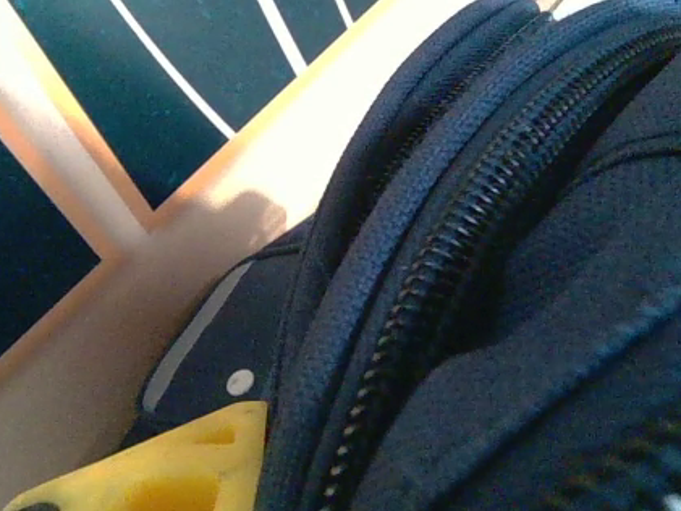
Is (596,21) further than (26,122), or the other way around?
(26,122)

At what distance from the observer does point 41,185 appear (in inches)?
12.77

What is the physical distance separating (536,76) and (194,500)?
6.9 centimetres

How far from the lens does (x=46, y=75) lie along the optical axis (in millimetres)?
303

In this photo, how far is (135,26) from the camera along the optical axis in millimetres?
329

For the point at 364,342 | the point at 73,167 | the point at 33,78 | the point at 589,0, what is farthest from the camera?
the point at 589,0

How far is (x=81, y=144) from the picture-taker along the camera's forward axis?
33.3cm

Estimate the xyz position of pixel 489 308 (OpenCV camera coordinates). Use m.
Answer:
(0.018, 0.006, 0.079)

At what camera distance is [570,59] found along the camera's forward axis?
8.8 centimetres

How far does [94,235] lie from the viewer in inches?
14.24

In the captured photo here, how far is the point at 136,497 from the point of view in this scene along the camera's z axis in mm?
72

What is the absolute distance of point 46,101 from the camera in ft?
1.013

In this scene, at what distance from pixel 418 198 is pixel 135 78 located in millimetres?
302

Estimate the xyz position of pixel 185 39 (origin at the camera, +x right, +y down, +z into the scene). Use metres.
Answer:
(-0.090, -0.125, 0.356)

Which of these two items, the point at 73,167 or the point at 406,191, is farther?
the point at 73,167

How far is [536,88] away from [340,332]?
1.62 inches

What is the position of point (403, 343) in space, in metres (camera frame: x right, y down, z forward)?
(0.007, 0.010, 0.076)

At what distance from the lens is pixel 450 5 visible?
21.22 inches

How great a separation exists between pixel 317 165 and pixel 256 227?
0.070m

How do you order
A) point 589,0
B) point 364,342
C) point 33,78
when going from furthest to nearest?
1. point 589,0
2. point 33,78
3. point 364,342

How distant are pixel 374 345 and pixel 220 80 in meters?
0.343
